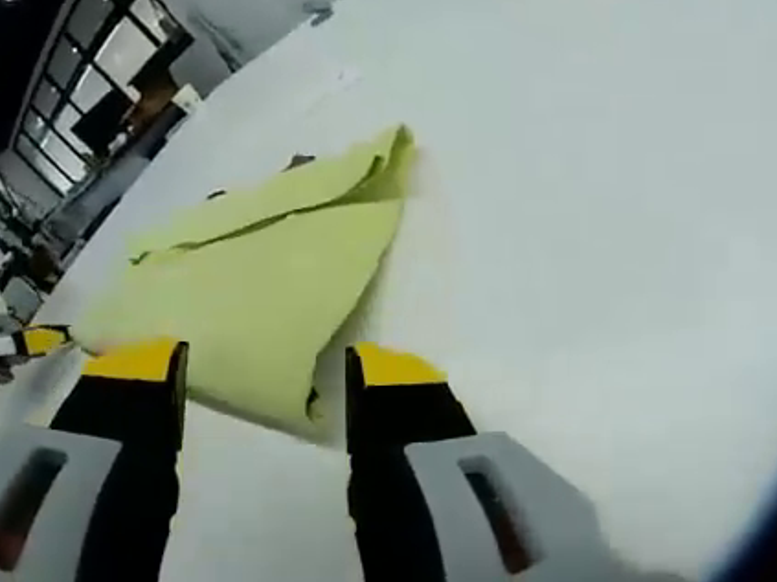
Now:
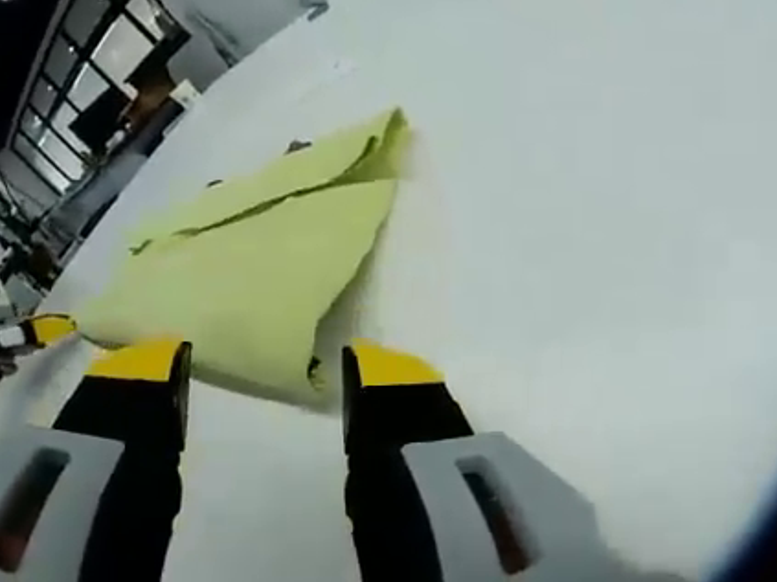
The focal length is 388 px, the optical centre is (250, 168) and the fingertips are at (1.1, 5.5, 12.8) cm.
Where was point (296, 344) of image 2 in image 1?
[295, 368]
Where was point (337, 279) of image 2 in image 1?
[337, 309]
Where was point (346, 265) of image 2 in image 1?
[347, 294]
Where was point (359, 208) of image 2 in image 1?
[362, 232]
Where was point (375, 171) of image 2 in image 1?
[381, 191]
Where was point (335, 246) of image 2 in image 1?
[336, 270]
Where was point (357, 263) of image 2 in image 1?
[359, 293]
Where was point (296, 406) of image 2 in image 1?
[295, 436]
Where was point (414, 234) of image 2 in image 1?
[420, 250]
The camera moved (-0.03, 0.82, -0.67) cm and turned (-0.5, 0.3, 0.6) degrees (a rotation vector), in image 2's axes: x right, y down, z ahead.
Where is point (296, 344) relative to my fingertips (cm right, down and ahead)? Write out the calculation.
Same point in image 1: (295, 368)
Lens distortion: too large to triangulate
Estimated depth ≈ 15.3 cm
Right of the camera ≈ 2.0 cm
Down from the camera ≈ 7.5 cm
From the fingertips = (right, down, depth) − fingertips = (2.0, 7.5, 15.3) − (1.1, 5.5, 12.8) = (0.9, 2.0, 2.5) cm
Between the fingers? no
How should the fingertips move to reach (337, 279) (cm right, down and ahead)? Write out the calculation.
Same point in image 1: (337, 309)
Lens distortion: too large to triangulate
Estimated depth ≈ 17.3 cm
Right of the camera ≈ 4.1 cm
Down from the camera ≈ 5.2 cm
From the fingertips = (right, down, depth) − fingertips = (4.1, 5.2, 17.3) − (1.1, 5.5, 12.8) = (3.0, -0.3, 4.5) cm
Between the fingers? no
